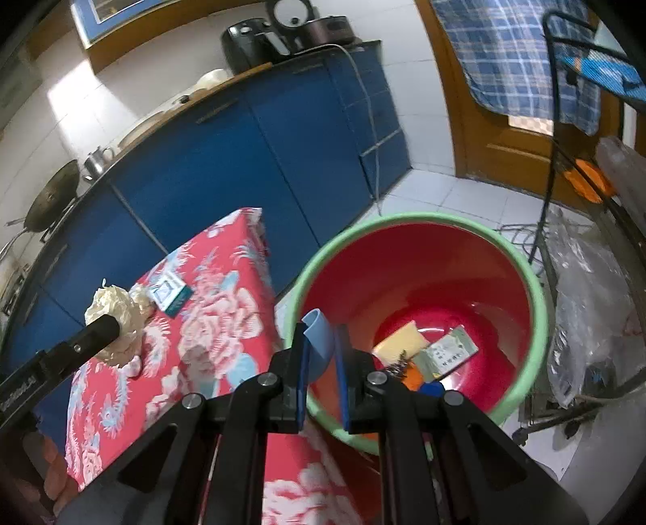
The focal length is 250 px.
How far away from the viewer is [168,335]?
269mm

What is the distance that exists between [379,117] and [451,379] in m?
1.14

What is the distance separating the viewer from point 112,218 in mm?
490

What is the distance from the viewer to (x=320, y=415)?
0.609 feet

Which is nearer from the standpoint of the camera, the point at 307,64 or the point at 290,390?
the point at 290,390

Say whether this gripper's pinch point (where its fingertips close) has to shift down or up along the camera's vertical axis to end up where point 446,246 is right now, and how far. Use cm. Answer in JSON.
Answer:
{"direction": "up", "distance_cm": 6.1}

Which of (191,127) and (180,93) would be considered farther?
(180,93)

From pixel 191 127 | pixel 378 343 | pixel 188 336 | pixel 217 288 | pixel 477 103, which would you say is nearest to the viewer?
pixel 188 336

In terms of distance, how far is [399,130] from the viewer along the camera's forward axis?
114.2 centimetres

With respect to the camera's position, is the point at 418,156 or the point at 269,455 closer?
the point at 269,455

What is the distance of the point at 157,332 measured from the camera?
283mm

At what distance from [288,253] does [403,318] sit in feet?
2.05

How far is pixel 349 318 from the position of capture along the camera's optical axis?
34.4cm

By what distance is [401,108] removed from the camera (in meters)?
1.06

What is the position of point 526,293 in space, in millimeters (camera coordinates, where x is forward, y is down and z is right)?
(155, 22, 173)

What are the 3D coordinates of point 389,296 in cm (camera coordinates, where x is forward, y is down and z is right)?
(37.1, 4.3, 10.6)

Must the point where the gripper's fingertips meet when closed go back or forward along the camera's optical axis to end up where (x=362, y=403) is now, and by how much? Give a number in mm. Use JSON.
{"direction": "back", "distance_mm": 58}

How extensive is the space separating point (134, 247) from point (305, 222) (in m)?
0.63

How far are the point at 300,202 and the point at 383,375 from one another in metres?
0.89

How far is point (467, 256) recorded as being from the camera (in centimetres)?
25.1

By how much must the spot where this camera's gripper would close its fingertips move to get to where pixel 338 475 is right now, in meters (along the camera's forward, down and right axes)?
(0.021, 0.133, 0.013)

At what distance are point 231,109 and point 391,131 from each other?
2.751 feet

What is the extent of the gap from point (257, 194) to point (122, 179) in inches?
17.42

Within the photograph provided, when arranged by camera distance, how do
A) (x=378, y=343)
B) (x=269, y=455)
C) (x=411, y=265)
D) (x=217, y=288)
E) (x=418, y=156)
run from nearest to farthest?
(x=269, y=455) → (x=217, y=288) → (x=411, y=265) → (x=378, y=343) → (x=418, y=156)

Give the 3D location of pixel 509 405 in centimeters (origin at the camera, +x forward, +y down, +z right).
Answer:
(11.2, 9.3, 12.8)

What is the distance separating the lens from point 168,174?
1.851ft

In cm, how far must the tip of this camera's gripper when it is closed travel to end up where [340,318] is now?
20.1
